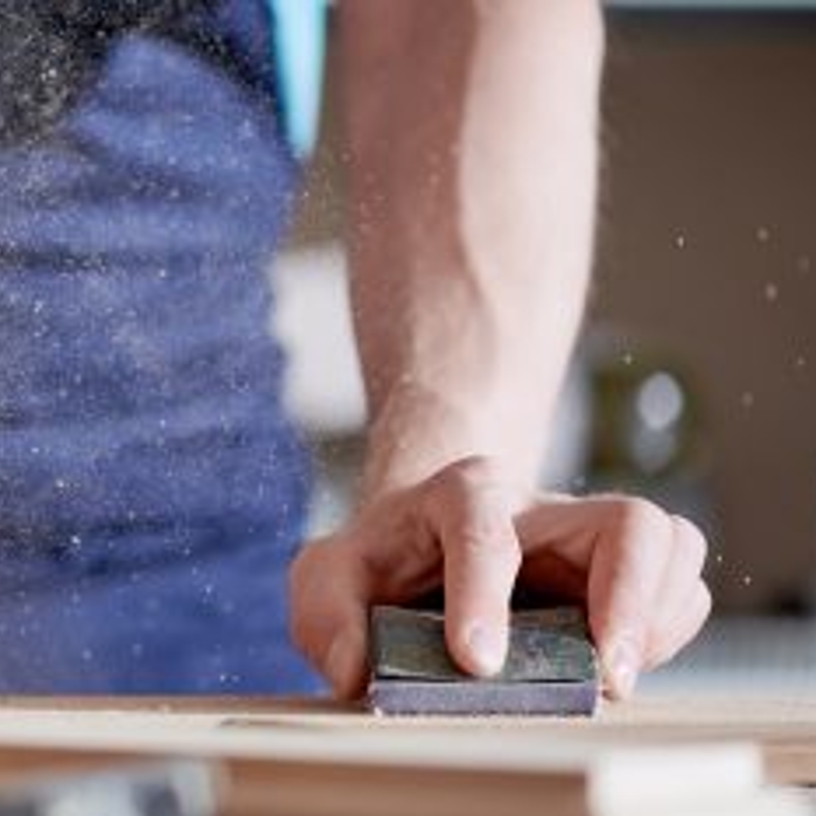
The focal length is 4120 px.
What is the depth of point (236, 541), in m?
1.991
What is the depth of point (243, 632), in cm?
200.5
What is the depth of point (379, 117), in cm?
203.7
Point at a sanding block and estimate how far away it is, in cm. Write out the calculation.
Position in the image: (513, 691)
Endpoints: (372, 663), (597, 667)
Apparent span = √((597 − 372)² + (667 − 663)²) = 225 px
True span ≈ 8.7 cm
Depth = focal length × true span ÷ apparent span = 4120 × 8.7 ÷ 225 = 159.3 cm
